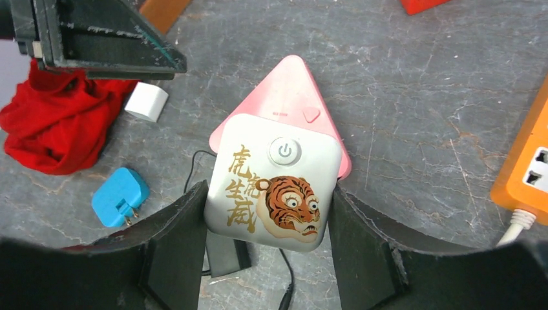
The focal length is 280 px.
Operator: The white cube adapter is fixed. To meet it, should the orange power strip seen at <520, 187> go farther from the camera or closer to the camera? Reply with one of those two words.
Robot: Farther.
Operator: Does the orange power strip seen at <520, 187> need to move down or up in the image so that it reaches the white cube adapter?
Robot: Up.
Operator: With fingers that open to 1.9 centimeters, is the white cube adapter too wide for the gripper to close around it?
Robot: Yes.
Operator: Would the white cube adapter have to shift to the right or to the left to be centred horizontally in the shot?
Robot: Right.
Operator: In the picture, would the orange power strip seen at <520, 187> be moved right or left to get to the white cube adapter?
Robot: Left.
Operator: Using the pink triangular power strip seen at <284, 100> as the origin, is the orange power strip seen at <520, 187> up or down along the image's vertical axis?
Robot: Down.
